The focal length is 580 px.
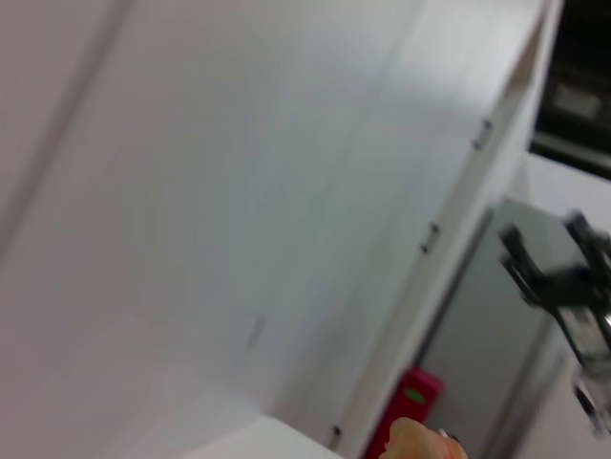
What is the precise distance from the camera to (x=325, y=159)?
1.851 ft

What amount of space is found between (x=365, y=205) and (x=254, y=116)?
346 millimetres

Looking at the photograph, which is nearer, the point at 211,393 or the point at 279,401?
the point at 211,393

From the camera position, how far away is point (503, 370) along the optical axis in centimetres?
175.1

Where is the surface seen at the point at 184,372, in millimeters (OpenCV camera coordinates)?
(-99, 122, 506)

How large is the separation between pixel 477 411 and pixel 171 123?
165.1 cm

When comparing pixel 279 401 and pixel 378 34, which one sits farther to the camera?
pixel 279 401

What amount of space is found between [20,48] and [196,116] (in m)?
0.131

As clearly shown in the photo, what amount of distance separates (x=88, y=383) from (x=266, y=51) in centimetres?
25.2

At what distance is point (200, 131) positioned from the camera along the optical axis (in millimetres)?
367

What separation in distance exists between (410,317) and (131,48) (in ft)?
3.515

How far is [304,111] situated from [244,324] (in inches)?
8.61

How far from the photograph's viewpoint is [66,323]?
1.129 feet

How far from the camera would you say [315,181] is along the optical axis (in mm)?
567

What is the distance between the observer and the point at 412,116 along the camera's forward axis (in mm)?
745

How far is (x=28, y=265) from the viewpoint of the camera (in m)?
0.299

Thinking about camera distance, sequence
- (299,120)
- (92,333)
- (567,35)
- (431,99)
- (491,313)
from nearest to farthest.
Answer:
1. (92,333)
2. (299,120)
3. (431,99)
4. (491,313)
5. (567,35)

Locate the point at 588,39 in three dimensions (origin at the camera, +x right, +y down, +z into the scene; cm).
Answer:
(125.4, -83.4, 254.5)

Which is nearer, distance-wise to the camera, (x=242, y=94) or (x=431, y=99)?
(x=242, y=94)

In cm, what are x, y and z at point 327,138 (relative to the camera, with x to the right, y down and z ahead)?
(2.7, -8.9, 54.9)

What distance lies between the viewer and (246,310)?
561 millimetres

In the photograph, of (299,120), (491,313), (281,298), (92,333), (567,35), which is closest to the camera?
(92,333)

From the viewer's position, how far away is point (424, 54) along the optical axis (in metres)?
0.680
